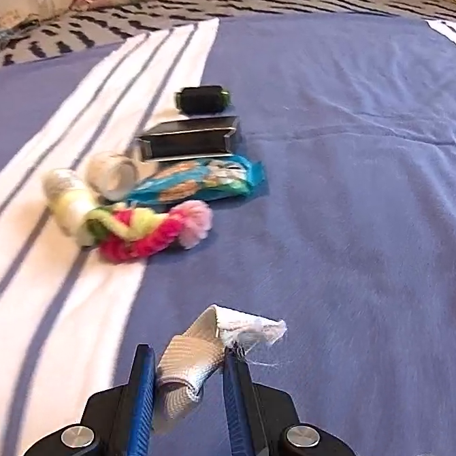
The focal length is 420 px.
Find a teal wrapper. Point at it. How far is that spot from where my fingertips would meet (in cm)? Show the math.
Where the fingertips would meet: at (187, 372), depth: about 12.9 cm
Teal wrapper: at (213, 178), depth: about 27.0 cm
Forward = object depth - fingertip depth = 27.0 - 12.9 = 14.1 cm
Right of the fingertips: about 1.8 cm
Down from the fingertips: about -8.8 cm
Straight-line distance = sqrt(forward^2 + right^2 + down^2) = sqrt(14.1^2 + 1.8^2 + (-8.8)^2) = 16.7 cm
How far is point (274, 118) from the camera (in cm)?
37.3
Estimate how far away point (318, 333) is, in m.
0.186
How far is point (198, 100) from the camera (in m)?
0.392
